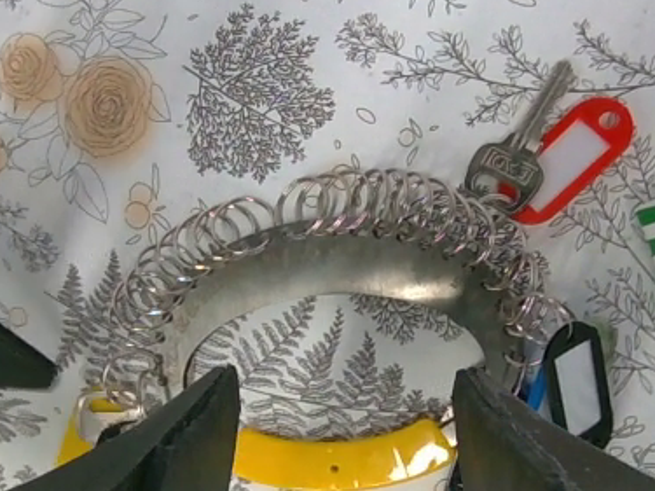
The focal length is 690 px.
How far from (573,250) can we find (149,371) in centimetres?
15.7

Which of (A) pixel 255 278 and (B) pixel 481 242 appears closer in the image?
(B) pixel 481 242

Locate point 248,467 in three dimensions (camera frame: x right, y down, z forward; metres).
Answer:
(-0.028, 0.079, 0.240)

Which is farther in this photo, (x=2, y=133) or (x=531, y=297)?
(x=2, y=133)

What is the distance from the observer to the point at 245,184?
0.252 metres

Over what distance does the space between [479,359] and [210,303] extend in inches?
3.83

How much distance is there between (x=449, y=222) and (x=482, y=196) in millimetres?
20

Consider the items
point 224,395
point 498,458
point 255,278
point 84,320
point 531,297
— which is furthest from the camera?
point 84,320

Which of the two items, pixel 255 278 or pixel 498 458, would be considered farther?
pixel 255 278

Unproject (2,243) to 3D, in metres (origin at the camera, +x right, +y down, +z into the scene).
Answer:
(-0.131, 0.000, 0.279)

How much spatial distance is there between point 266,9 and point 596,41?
115 mm

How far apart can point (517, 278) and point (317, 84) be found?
9.8cm

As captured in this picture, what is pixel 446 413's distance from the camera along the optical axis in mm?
228

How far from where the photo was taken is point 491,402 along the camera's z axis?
0.382 ft

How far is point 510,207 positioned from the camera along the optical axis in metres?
0.223

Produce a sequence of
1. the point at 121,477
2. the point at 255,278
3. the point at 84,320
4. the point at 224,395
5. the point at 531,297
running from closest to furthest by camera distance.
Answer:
the point at 121,477, the point at 224,395, the point at 531,297, the point at 255,278, the point at 84,320

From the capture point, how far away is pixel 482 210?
0.217m

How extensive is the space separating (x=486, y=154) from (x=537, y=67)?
3.3 cm

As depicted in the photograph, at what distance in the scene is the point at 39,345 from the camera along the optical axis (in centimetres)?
27.2

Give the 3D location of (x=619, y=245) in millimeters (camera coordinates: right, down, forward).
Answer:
(93, 0, 216)

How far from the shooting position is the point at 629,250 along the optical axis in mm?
215

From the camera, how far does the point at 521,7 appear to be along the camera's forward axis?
0.229 meters

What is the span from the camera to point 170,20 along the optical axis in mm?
264
